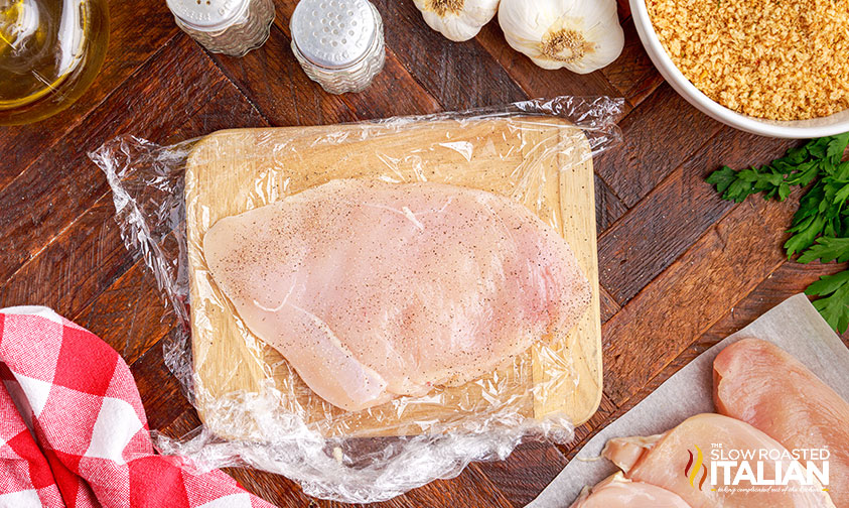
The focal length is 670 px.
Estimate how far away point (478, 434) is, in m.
0.366
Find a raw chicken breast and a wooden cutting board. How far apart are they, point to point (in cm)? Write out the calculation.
Raw chicken breast: pixel (394, 285), depth ≈ 35.1 cm
Wooden cutting board: pixel (400, 159), depth ≈ 36.4 cm
Difference across the image ≈ 6.8 cm
Depth difference = 36.4 - 35.1 = 1.3 cm
Total distance = sqrt(difference across the image^2 + depth difference^2) = sqrt(6.8^2 + 1.3^2) = 6.9 cm
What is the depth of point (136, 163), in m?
0.367
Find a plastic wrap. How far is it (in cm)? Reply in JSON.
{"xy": [259, 375], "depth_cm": 36.2}
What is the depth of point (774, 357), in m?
0.368
